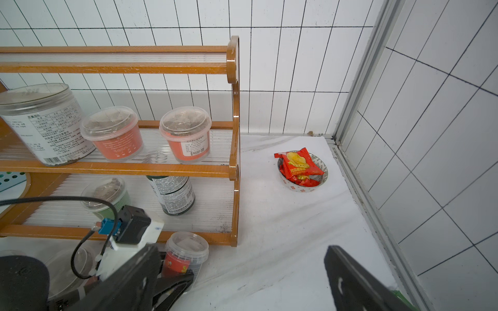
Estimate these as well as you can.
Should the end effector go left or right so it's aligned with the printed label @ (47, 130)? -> left
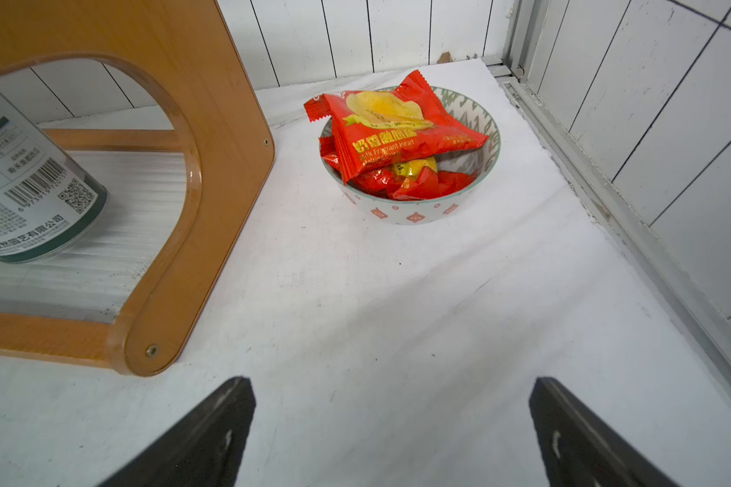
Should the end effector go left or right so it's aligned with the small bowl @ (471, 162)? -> right
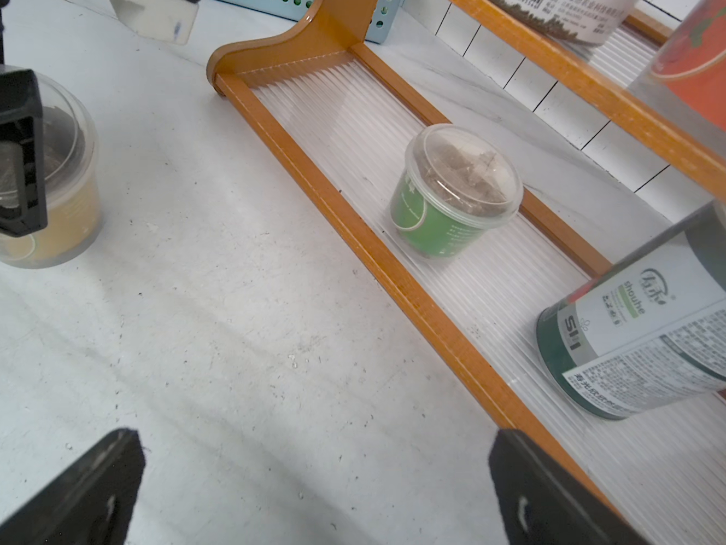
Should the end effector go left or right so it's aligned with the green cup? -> right
